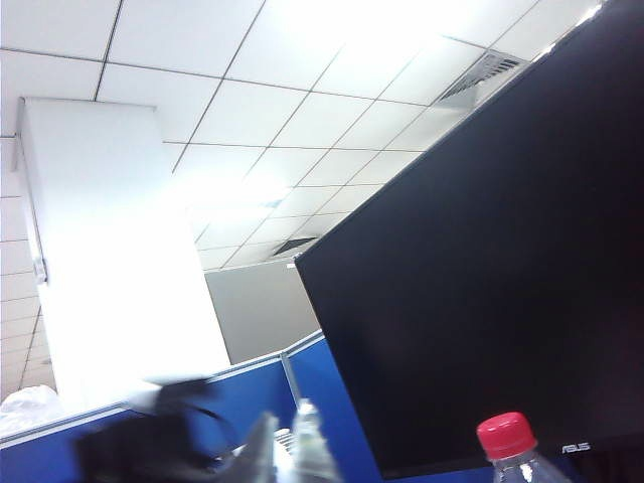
> Side offset from my fingertips to the cap seen at (505, 436) in centimeters?
Right 10cm.
> In the direction the gripper is pointing, how far off is the cap seen at (505, 436) in centimeters?
9cm.
> Quick one: in the hand's frame, is the cap seen at (505, 436) up or down from the tool line, and how far in centimeters?
Down 14cm.
